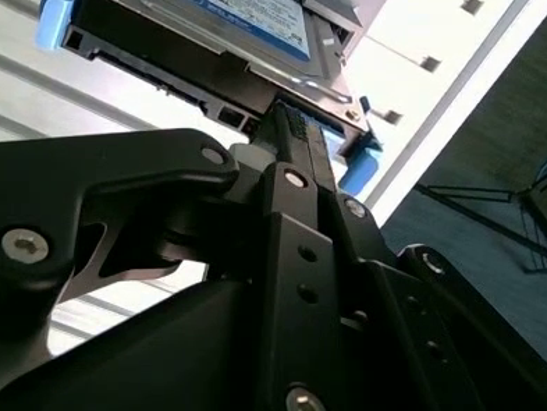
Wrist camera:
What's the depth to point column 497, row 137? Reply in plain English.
The estimated depth of point column 497, row 137 from the camera is 126.2 centimetres.
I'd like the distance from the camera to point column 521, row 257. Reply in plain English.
The distance between the camera and point column 521, row 257 comes out to 146.2 centimetres.
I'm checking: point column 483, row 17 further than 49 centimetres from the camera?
Nope
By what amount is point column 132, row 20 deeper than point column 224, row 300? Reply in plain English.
Along the depth axis, point column 132, row 20 lies beyond point column 224, row 300 by 7.5 centimetres.
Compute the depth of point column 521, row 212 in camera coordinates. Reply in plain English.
The camera depth at point column 521, row 212 is 131.7 centimetres.
